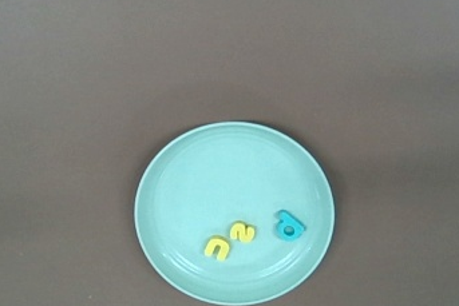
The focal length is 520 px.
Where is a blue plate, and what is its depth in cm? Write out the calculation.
Pixel: (222, 175)
Endpoints: (135, 213), (333, 213)
Apparent size = 333 - 135 = 198 px
Physical size ≈ 19.7 cm
Depth = focal length × physical size / apparent size = 520 × 19.7 / 198 = 51.7 cm
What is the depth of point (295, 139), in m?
0.512
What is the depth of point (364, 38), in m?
0.482
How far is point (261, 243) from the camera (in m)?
0.543
